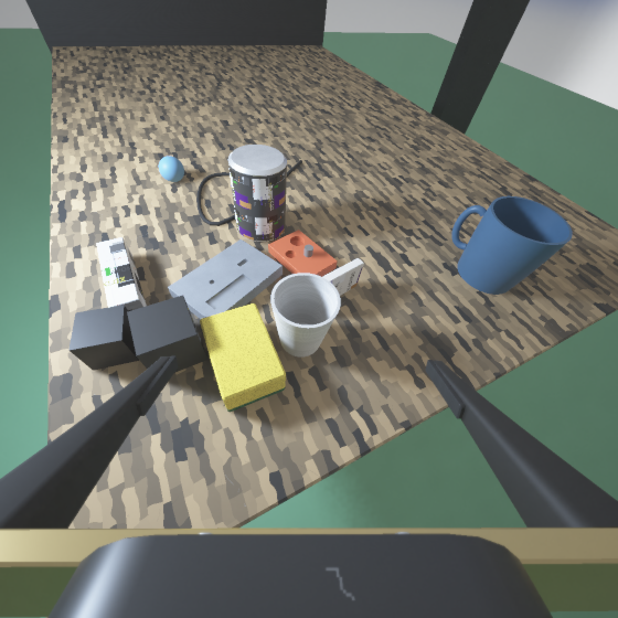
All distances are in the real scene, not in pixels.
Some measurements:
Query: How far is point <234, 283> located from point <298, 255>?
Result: ~3.9 inches
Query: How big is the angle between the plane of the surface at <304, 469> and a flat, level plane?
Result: ~0°
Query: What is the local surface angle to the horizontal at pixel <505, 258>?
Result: ~86°
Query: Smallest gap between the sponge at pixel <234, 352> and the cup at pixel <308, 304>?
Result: ~0.4 inches
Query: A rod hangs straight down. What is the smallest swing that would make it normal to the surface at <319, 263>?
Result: ~1°
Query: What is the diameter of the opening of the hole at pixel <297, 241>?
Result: ~0.8 inches
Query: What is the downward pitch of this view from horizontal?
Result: ~53°
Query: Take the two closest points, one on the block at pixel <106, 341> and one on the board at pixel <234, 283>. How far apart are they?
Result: ~2.0 inches
